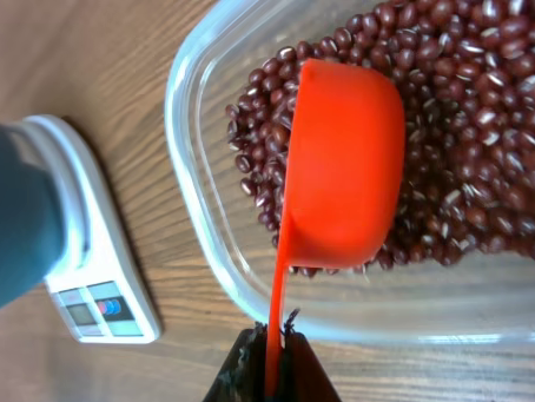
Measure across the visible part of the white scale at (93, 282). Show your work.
Actual size: about 21.3 cm
Edges: (30, 117), (117, 342)
Size in pixels = sqrt((117 - 30)^2 + (342 - 117)^2) = 241 px
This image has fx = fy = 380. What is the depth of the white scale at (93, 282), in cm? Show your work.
Distance = focal length * actual size / size in pixels = 380 * 21.3 / 241 = 33.6 cm
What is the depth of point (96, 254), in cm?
32.1
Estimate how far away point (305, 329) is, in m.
0.13
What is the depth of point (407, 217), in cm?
13.9
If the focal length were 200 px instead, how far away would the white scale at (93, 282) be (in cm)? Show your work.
Distance = focal length * actual size / size in pixels = 200 * 21.3 / 241 = 17.7 cm
